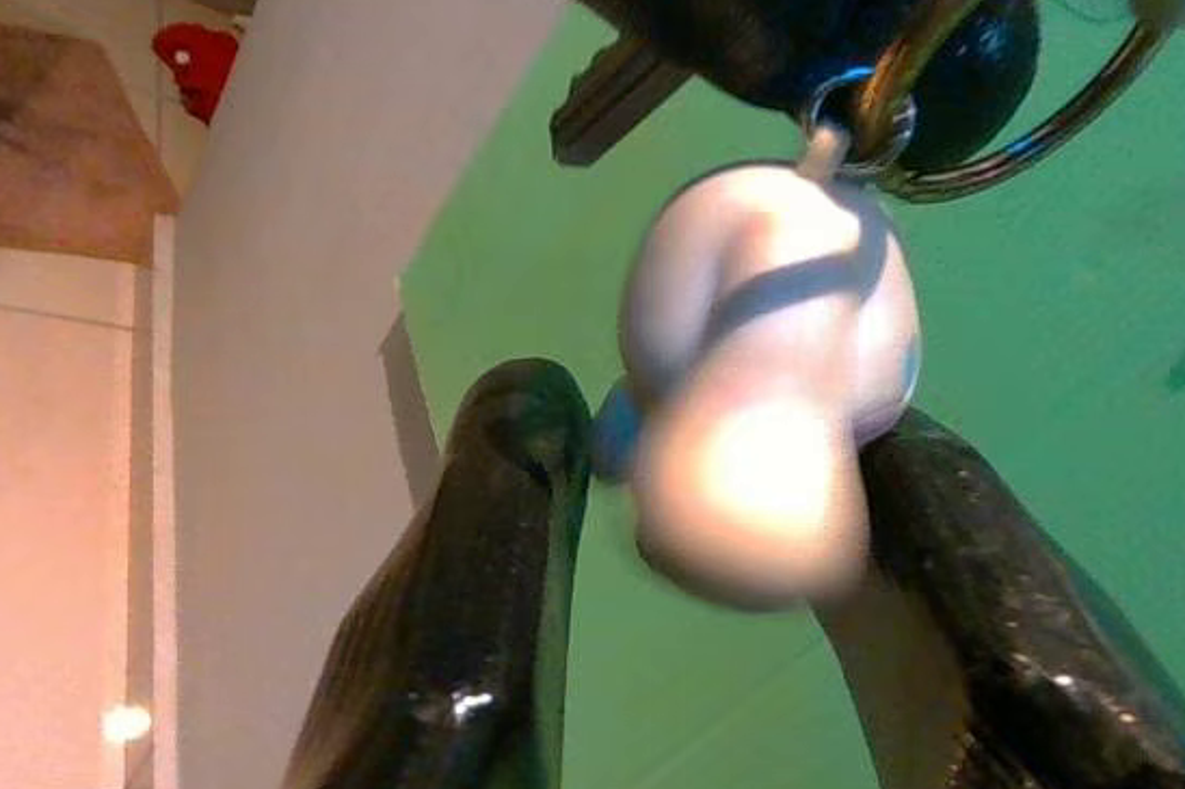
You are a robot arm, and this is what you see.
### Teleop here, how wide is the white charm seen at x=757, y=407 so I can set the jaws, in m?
0.025

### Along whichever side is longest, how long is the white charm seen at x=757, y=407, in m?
0.036

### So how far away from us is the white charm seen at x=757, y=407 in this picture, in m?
0.068

